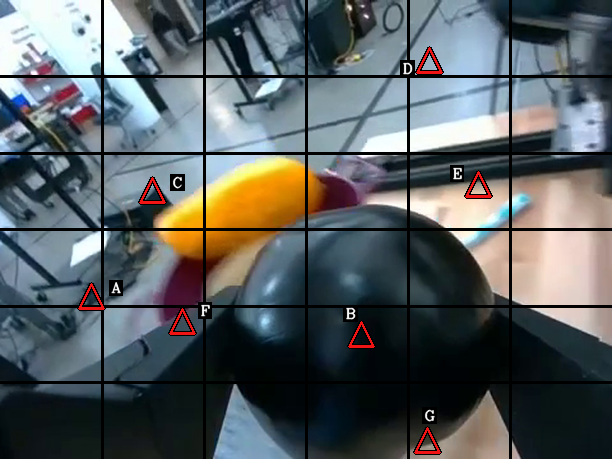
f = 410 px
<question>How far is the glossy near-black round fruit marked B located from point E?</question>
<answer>approx. 0.52 m</answer>
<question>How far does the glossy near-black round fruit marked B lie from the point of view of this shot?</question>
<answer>approx. 0.07 m</answer>
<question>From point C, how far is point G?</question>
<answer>approx. 3.39 m</answer>
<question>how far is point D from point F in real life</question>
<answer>approx. 3.60 m</answer>
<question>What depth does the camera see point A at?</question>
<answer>approx. 2.80 m</answer>
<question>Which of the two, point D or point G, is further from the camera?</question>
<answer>point D</answer>
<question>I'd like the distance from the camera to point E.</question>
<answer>approx. 0.54 m</answer>
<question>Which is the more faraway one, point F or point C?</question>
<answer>point C</answer>
